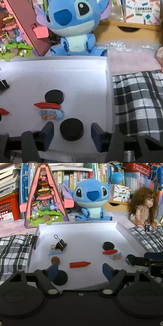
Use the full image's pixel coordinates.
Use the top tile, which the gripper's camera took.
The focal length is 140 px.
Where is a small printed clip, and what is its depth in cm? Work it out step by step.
Location: (49, 114)
Edge pixels: (39, 114), (63, 114)
Size in the image = 63 - 39 = 24 px
True size ≈ 3.8 cm
Depth = focal length × true size / size in the image = 140 × 3.8 / 24 = 22.2 cm
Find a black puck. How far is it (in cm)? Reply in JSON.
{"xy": [72, 129], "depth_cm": 18.5}
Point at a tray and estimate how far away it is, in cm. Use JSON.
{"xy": [56, 65], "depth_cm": 32.4}
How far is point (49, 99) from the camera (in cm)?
23.9
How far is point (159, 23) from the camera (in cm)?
35.0
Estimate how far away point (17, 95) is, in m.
0.27
